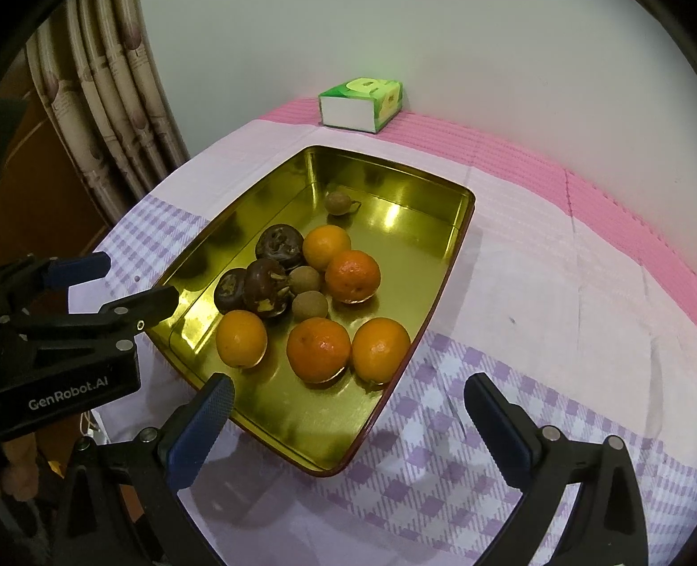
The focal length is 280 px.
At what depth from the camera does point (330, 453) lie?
5.67 inches

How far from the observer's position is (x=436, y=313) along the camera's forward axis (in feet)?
0.64

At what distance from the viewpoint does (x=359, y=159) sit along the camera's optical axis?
0.24 m

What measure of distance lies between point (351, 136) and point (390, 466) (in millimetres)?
399

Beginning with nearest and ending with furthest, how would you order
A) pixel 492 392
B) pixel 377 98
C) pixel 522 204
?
1. pixel 492 392
2. pixel 522 204
3. pixel 377 98

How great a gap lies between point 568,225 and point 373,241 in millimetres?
249

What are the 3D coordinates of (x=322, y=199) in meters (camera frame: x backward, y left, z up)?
(-0.274, 0.027, 0.086)

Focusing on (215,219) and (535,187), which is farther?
(535,187)

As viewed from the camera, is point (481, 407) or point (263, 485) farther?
point (263, 485)

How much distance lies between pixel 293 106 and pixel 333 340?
519 millimetres

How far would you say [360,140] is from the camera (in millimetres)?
356

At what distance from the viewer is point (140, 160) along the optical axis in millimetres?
733

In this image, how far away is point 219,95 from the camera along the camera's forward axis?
0.59 m

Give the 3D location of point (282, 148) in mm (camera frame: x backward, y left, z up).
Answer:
(-351, 93, 192)

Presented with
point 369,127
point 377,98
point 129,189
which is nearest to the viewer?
point 377,98

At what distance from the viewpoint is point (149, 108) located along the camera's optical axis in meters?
0.65

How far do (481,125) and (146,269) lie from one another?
0.53 meters

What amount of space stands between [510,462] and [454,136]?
0.43 metres

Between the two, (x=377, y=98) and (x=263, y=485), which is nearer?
(x=263, y=485)

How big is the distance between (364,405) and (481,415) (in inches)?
3.56

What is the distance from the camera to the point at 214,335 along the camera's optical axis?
19.2 centimetres

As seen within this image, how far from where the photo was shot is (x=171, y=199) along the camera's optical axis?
1.006 feet

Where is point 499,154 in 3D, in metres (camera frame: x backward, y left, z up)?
(-0.337, -0.228, 0.198)
